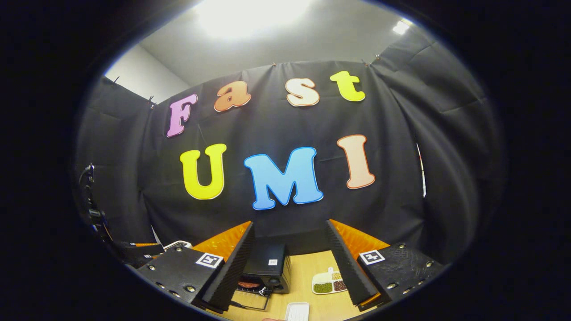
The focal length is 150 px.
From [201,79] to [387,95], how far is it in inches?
95.14

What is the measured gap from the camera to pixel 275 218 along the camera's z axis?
0.651 meters

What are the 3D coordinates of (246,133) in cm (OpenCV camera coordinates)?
(-20.9, -17.2, 70.1)

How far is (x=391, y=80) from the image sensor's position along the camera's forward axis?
0.583 metres

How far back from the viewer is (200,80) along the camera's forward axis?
5.232 ft

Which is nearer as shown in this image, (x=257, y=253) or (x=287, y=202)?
(x=257, y=253)

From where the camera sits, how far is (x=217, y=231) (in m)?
0.639

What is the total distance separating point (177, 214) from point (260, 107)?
86.4cm

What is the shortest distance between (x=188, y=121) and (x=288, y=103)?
64.2 cm

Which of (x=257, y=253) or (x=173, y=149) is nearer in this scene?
(x=257, y=253)

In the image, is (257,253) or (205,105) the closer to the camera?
(257,253)

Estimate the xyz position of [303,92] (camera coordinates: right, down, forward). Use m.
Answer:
(0.095, -0.460, 0.720)

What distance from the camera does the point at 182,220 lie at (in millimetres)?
615

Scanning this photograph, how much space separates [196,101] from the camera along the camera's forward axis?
2.414 ft

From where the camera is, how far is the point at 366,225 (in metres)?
0.610

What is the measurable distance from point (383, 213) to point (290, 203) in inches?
20.90

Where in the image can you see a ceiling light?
(250, 13)

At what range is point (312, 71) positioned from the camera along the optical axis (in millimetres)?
750
